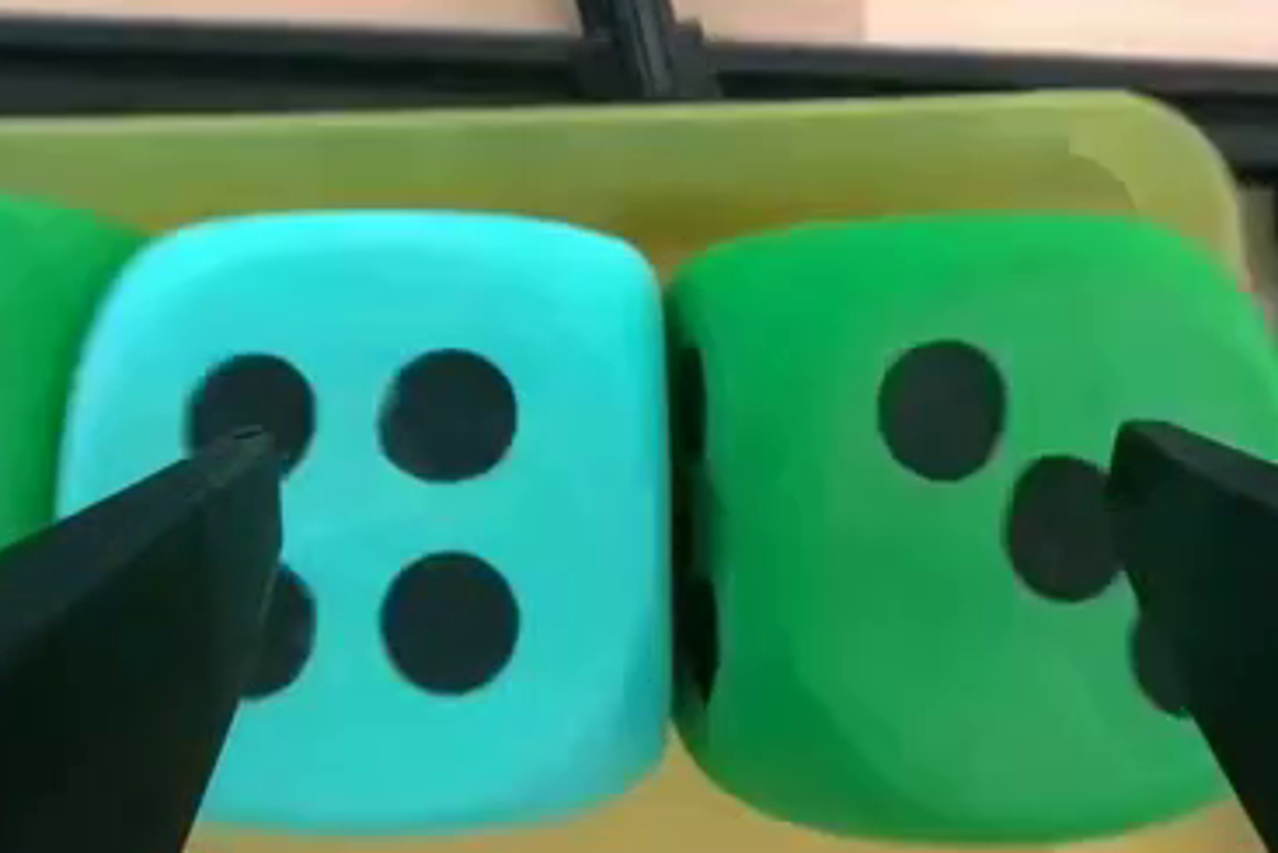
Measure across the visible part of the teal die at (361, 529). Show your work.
True size ≈ 7.8 cm
Endpoints: (352, 210), (370, 833)
Size in the image = √((370 - 352)² + (833 - 210)²) = 623 px
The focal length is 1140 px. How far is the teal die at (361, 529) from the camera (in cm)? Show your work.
Distance from the camera = focal length · true size / size in the image = 1140 · 7.8 / 623 = 14.3 cm
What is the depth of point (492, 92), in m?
0.22
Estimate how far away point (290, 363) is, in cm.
14.6
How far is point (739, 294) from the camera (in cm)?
14.8
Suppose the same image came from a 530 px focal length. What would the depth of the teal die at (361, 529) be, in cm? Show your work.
Distance from the camera = focal length · true size / size in the image = 530 · 7.8 / 623 = 6.6 cm
